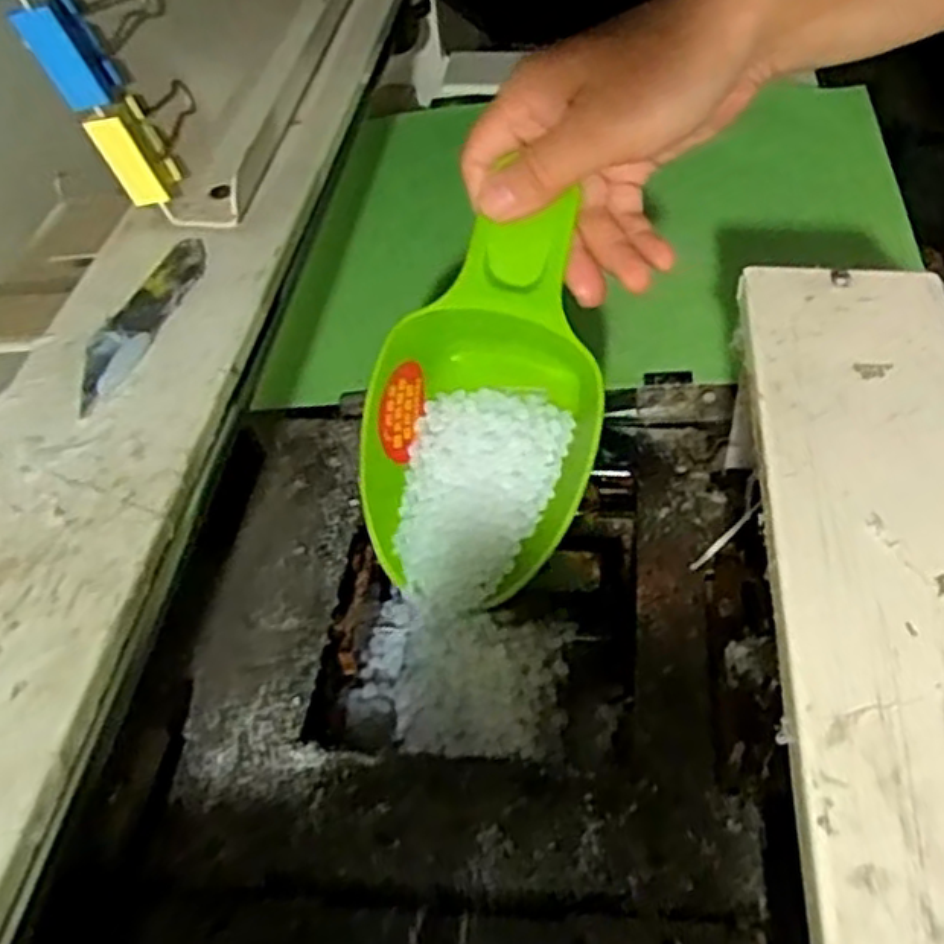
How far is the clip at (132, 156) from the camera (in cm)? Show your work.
Edge pixels: (107, 107), (169, 202)
True span ~ 5.0 cm
Span in the image = sqrt((169 - 107)**2 + (202 - 107)**2) = 113 px
Focal length ~ 930 px
Distance from the camera = focal length * true span / span in the image = 930 * 5.0 / 113 = 41.2 cm
